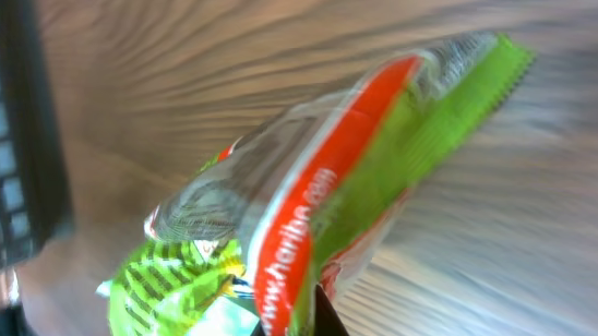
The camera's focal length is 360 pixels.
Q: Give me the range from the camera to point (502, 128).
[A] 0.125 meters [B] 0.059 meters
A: A
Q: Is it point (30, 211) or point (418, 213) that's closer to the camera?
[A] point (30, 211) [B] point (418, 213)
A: B
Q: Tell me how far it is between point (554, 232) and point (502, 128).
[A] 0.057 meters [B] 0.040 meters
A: B
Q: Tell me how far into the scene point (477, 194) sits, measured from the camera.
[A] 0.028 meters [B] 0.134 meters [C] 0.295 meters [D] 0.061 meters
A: B
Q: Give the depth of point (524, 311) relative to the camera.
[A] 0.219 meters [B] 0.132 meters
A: B
